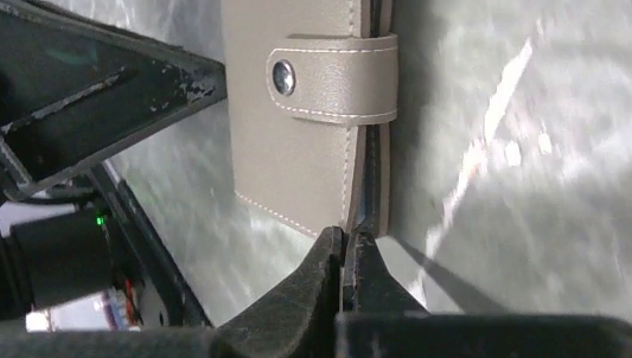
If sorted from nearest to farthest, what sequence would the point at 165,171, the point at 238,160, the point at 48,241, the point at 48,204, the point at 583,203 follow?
the point at 583,203 < the point at 238,160 < the point at 165,171 < the point at 48,241 < the point at 48,204

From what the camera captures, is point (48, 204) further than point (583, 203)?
Yes

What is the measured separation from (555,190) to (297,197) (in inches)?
3.16

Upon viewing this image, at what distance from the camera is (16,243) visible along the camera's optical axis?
1.135 feet

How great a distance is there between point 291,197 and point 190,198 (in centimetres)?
13.4

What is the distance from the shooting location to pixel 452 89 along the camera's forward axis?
128mm

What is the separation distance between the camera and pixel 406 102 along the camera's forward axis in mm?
142

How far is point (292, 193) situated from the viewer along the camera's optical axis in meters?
0.167

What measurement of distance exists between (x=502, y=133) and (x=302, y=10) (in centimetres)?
6.2

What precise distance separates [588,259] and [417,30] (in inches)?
2.79

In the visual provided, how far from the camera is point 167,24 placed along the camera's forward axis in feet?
0.871

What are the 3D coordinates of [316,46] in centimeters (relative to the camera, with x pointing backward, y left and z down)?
(-13.3, 0.0, -3.4)

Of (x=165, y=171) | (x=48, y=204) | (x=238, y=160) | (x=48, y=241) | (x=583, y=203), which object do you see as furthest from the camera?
(x=48, y=204)

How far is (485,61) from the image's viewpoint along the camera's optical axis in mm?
118

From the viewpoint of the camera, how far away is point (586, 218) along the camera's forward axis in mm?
105

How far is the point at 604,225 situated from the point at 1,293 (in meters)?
0.341

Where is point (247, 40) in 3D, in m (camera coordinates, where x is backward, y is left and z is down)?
(-0.168, 0.021, -0.044)

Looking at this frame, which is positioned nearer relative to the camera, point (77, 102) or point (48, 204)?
point (77, 102)

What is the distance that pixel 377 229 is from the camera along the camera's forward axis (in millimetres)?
151

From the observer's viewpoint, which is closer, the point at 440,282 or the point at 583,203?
the point at 583,203

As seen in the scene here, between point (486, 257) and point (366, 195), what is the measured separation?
0.125 ft

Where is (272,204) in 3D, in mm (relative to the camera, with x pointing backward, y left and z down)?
(-179, 14, 9)

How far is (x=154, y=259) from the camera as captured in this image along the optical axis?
345 mm
